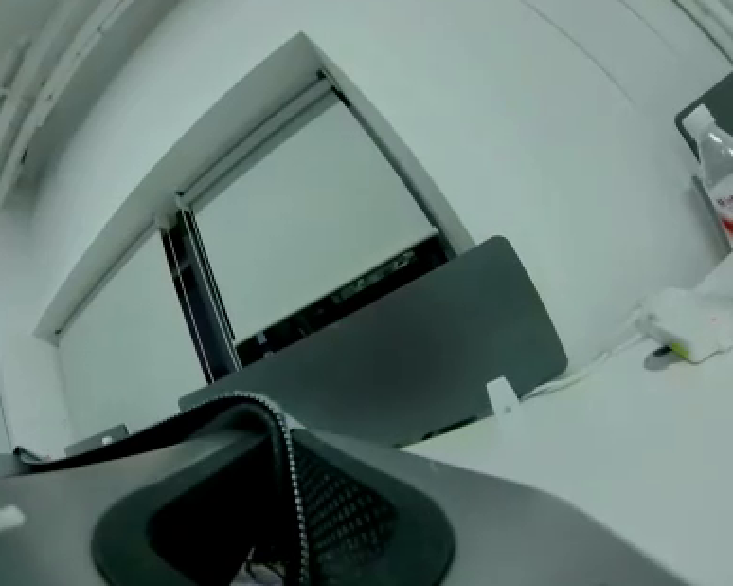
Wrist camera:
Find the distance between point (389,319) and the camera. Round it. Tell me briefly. 48cm from the camera.
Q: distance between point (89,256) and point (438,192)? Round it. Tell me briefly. Just about 136cm.
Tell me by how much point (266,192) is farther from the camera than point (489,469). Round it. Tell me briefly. Looks like 53cm.
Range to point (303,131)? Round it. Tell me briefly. 83cm or so.
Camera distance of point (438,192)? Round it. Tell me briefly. Roughly 57cm from the viewpoint.
